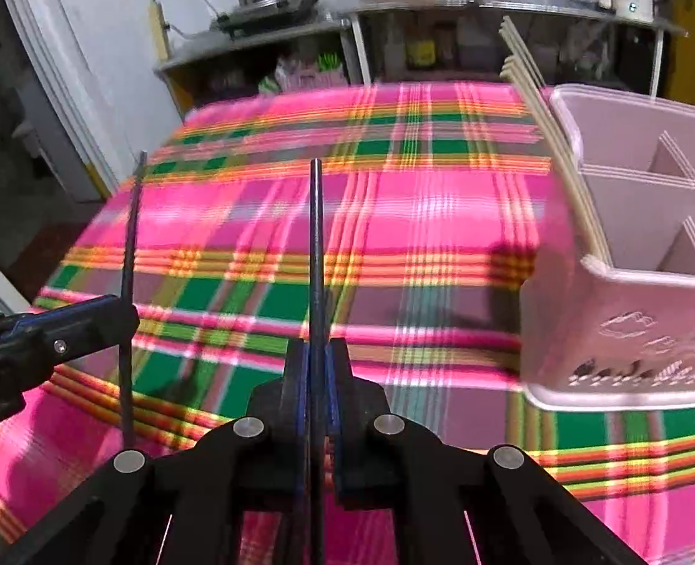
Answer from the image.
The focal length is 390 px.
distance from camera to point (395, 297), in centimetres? 26 centimeters.
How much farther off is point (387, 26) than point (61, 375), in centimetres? 93 centimeters.
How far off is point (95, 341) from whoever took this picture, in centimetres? 13 centimeters.
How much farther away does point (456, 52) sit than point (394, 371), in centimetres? 101 centimeters.
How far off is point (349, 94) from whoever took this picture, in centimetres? 51 centimeters.
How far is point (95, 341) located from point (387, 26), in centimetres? 145 centimeters.
